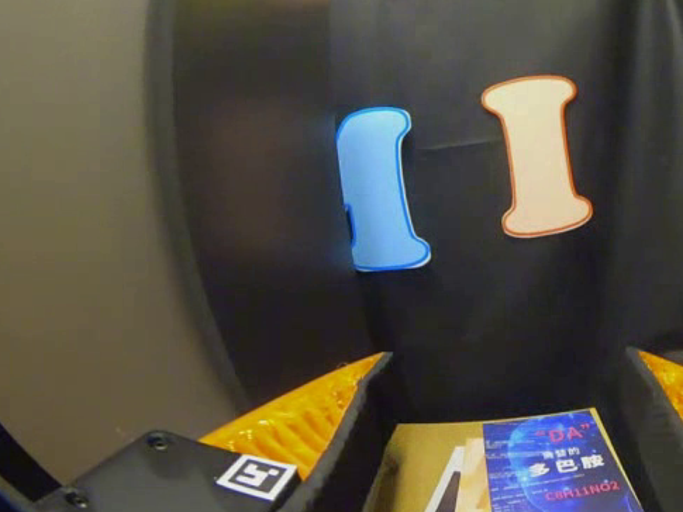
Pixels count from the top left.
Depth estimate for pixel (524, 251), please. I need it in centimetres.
Around 76 cm
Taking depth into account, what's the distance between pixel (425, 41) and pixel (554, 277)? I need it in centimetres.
Around 55 cm
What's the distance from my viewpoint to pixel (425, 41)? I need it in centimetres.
Around 70 cm
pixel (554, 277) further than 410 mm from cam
Yes
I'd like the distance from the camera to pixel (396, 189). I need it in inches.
Around 29 in
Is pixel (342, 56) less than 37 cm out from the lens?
No
